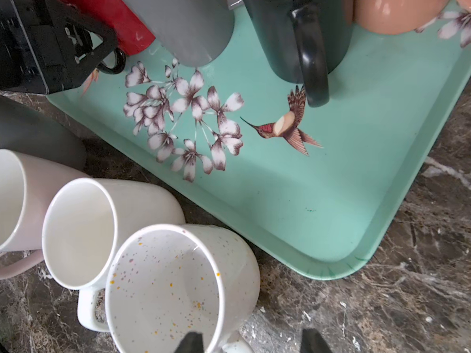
Assuming x increases rightward, does the white mug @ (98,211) have a smaller x-coordinate than the image's centre pixel?
Yes
The white mug gets reached by a sideways scan starting at the image centre if the scan goes which way, right or left?
Left
